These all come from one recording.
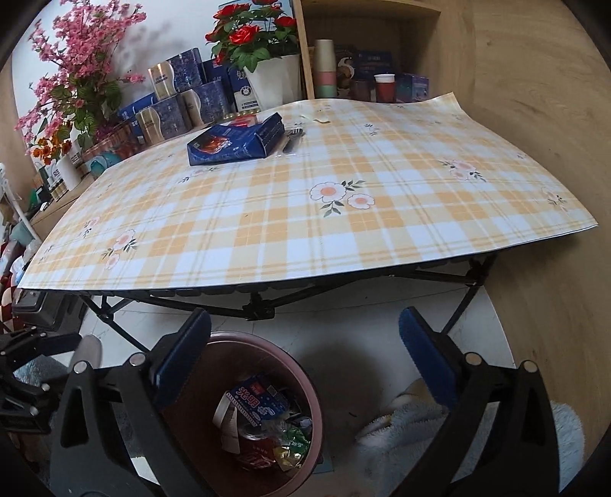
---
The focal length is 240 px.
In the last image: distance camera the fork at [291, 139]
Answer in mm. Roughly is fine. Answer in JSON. {"result_mm": 376}
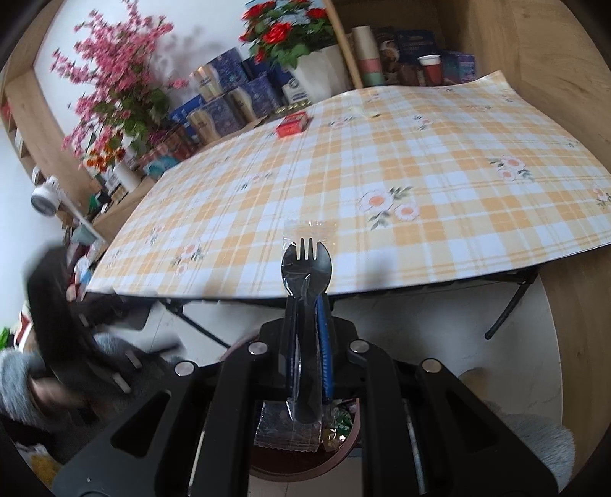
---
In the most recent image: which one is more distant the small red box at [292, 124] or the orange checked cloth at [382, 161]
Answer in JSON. {"result": "small red box"}
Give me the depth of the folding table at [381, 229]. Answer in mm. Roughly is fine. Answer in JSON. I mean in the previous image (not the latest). {"result_mm": 196}
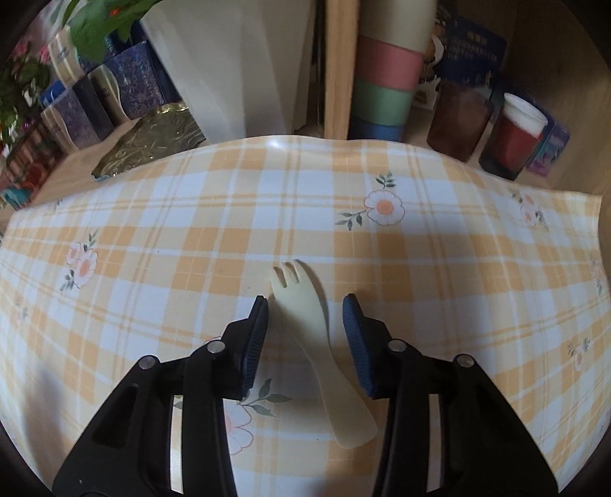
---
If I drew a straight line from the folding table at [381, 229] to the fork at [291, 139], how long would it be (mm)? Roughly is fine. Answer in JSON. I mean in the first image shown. {"result_mm": 261}
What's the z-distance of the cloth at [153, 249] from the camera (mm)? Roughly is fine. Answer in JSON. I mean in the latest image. {"result_mm": 151}
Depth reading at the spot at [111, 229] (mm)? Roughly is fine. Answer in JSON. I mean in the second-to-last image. {"result_mm": 1233}
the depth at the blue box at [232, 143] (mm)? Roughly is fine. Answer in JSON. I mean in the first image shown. {"result_mm": 375}
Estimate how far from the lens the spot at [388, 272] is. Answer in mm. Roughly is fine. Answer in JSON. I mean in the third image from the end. {"result_mm": 170}
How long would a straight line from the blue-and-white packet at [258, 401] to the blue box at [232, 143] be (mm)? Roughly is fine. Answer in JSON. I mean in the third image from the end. {"result_mm": 451}
